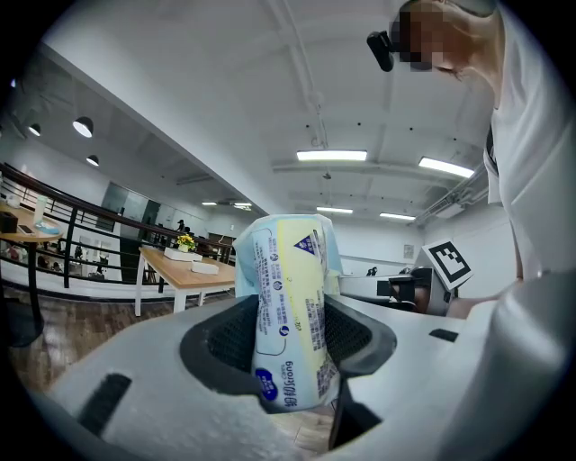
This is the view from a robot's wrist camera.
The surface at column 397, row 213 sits 3.86m from the camera.
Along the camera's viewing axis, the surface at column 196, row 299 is 1.84m out.
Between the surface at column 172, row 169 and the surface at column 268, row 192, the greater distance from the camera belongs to the surface at column 172, row 169.
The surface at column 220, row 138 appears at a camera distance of 2.01m.
